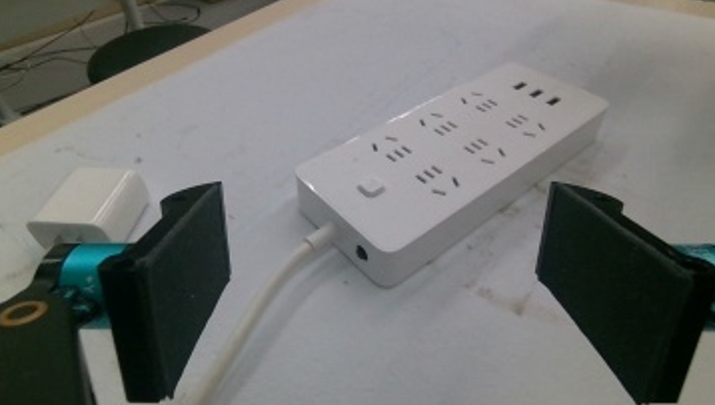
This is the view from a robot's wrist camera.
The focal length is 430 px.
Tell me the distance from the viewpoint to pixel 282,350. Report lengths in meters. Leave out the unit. 0.204
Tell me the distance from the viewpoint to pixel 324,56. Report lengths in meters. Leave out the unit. 0.428
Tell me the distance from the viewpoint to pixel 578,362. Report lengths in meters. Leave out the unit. 0.201
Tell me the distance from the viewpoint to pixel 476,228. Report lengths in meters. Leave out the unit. 0.261
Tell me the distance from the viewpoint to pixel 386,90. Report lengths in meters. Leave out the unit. 0.380
